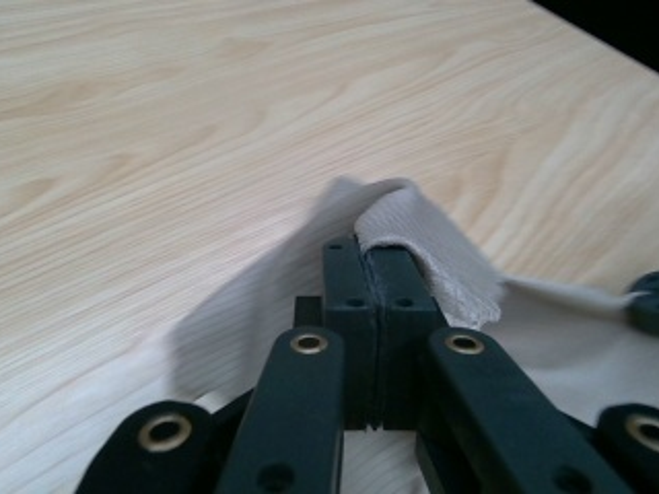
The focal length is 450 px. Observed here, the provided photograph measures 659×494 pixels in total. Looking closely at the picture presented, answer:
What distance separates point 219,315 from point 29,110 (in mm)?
157

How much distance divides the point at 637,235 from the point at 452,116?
5.07 inches

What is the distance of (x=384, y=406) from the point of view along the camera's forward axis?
83 mm

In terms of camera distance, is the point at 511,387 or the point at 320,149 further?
the point at 320,149

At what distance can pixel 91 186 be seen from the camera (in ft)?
0.668

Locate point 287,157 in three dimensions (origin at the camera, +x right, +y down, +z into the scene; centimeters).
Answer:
(-2.3, -4.8, 24.1)

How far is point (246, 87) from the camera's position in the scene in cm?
27.2

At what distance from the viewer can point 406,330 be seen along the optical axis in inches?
3.26

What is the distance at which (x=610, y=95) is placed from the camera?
35.4 cm

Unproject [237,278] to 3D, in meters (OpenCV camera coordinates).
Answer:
(-0.039, 0.014, 0.189)

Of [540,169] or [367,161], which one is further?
[540,169]

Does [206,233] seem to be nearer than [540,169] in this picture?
Yes

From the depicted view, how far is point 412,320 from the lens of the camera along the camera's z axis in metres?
0.083

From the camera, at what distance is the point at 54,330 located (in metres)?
0.160

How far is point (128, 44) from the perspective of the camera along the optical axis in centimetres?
27.7

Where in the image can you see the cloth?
[429, 264]

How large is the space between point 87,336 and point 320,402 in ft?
0.439

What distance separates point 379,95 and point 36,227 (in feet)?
0.696
